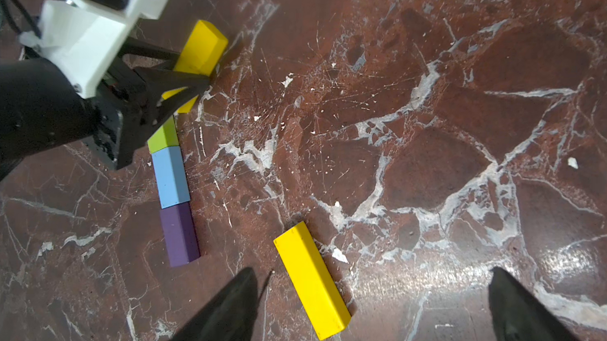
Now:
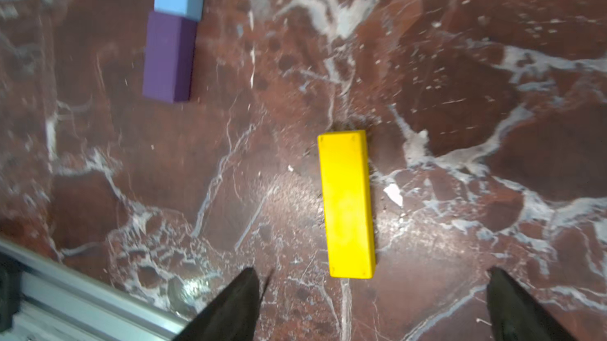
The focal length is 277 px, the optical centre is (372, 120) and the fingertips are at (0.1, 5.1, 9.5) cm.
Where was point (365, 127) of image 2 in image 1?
[303, 218]
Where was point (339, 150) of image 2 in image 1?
[290, 243]
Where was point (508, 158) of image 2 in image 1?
[392, 193]
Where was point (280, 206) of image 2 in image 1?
[277, 302]
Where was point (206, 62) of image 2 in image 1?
[202, 225]
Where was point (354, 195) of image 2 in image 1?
[309, 270]
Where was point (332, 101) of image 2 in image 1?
[278, 211]
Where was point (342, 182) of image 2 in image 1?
[299, 265]
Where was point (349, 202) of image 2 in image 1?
[309, 276]
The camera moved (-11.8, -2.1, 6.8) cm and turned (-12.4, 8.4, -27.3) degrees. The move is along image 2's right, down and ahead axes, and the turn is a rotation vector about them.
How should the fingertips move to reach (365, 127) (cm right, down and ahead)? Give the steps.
Match in image 1: (303, 218)
Lens distortion: small
Without the rotation = (303, 218) rotated by (12.4, -8.4, 27.3) degrees = (238, 108)
Disparity in x = 238 - 365 = -127 px
Pixels from centre = 238 - 372 = -134 px
Depth = (focal length * move right - pixels from centre * move ahead) / disparity = (277 * (-11.8) - (-134) * 6.8) / (-127) = (-3268.6 - (-911.2)) / (-127) = -2357.4 / (-127) = 18.6 cm
Right of the camera = (x - centre x) * depth / focal length = (365 - 372) * 18.6 / 277 = -0.5 cm
Down from the camera = (y - centre y) * depth / focal length = (127 - 120) * 18.6 / 277 = 0.5 cm
Offset = (right, down, depth) - fingertips = (-0.5, 0.5, 18.6) - (0.1, 5.1, 9.5) = (-0.6, -4.6, 9.1) cm
Is that point where the fingertips would close? no
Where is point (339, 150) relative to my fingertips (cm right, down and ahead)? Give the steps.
Match in image 1: (290, 243)
Lens distortion: small
Without the rotation = (290, 243) rotated by (12.4, -8.4, 27.3) degrees = (215, 124)
Disparity in x = 215 - 339 = -124 px
Pixels from centre = 215 - 372 = -157 px
Depth = (focal length * move right - pixels from centre * move ahead) / disparity = (277 * (-11.8) - (-157) * 6.8) / (-124) = (-3268.6 - (-1067.6)) / (-124) = -2201 / (-124) = 17.8 cm
Right of the camera ~ -2.1 cm
Down from the camera ~ 1.7 cm
Offset = (right, down, depth) - fingertips = (-2.1, 1.7, 17.8) - (0.1, 5.1, 9.5) = (-2.2, -3.4, 8.3) cm
Is that point where the fingertips would close? no
